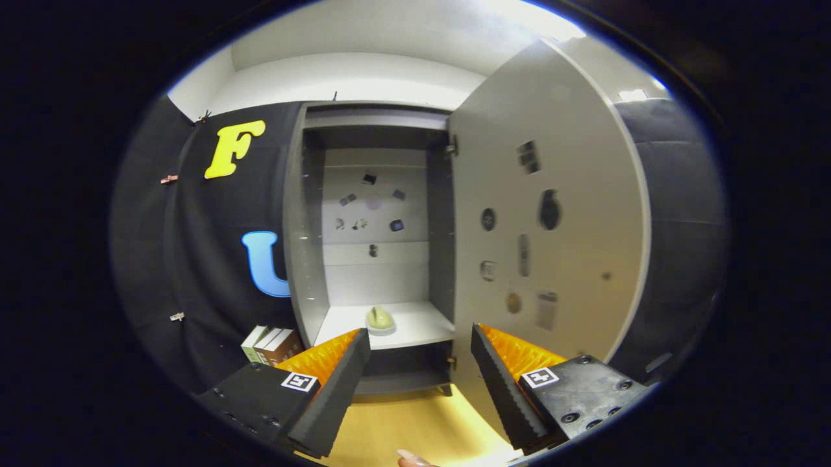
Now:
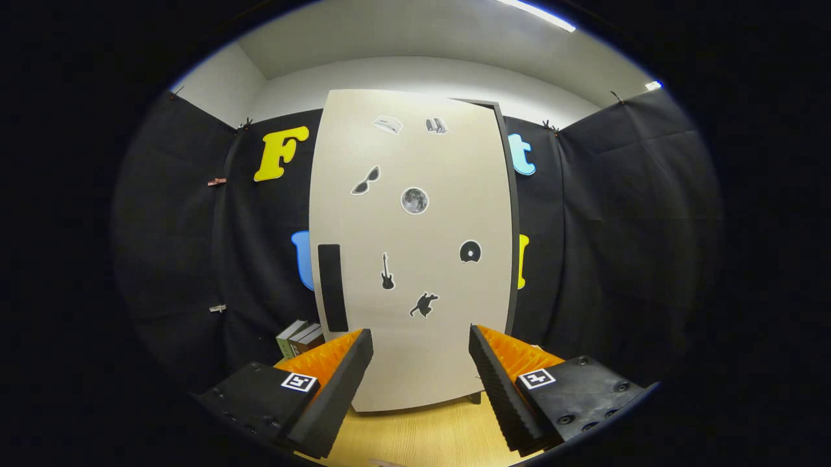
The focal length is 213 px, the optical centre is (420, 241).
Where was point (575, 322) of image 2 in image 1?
hidden
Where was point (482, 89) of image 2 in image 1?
[443, 89]
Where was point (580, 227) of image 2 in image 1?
hidden
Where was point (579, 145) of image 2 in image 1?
hidden
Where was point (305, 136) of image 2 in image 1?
[261, 131]
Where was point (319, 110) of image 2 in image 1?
[280, 104]
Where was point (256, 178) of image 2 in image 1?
[206, 175]
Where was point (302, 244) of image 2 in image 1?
[254, 245]
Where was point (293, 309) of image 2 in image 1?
[249, 315]
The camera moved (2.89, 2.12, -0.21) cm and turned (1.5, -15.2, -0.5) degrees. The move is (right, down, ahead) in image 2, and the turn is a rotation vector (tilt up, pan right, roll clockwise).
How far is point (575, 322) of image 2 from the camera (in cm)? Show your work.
In image 1: hidden, so can't triangulate
Depth by eye: about 80.3 cm
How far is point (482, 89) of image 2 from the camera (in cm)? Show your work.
In image 1: (443, 89)
Lens distortion: too large to triangulate
Depth by eye: about 89.6 cm
